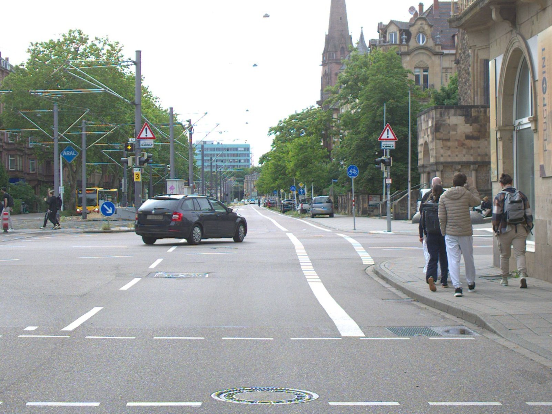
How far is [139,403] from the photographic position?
27.4 feet

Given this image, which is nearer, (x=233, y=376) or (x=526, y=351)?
(x=233, y=376)

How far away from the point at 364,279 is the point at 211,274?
2.92 m

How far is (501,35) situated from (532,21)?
2409mm

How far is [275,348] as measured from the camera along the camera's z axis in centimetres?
1157

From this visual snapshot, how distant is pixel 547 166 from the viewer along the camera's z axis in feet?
60.7

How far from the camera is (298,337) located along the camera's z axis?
12468mm

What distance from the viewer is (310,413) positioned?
8065 mm

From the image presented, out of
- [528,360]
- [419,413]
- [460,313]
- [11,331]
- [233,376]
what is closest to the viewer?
[419,413]

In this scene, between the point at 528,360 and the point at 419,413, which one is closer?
the point at 419,413

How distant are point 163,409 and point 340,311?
25.3ft

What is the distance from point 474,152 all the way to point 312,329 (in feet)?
197

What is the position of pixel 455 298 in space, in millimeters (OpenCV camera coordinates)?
(2600, 1314, 17208)

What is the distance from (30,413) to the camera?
7.94m

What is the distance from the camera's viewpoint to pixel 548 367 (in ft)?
33.7

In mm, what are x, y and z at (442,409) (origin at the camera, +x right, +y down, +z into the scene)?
(1148, 1387, 8167)

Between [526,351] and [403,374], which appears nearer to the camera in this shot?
[403,374]

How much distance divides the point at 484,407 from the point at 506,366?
2.17 meters

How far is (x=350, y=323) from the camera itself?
1410 cm

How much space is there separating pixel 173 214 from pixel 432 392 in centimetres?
2483

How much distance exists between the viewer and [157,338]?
12250 millimetres

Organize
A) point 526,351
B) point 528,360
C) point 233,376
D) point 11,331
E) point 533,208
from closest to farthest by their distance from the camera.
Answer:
point 233,376 < point 528,360 < point 526,351 < point 11,331 < point 533,208

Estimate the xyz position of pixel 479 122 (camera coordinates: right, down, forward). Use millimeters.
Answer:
(12403, -5108, 72116)
